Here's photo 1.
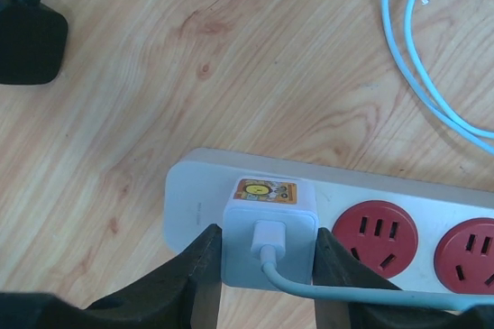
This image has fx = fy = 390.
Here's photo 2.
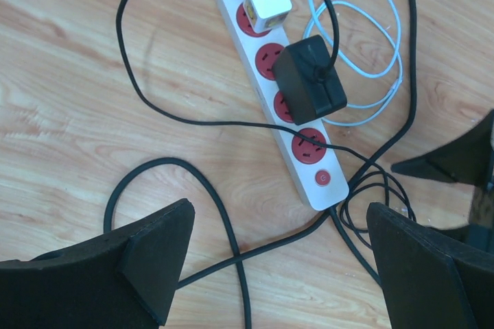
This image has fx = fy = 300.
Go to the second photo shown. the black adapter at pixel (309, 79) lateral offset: right 1.9 cm
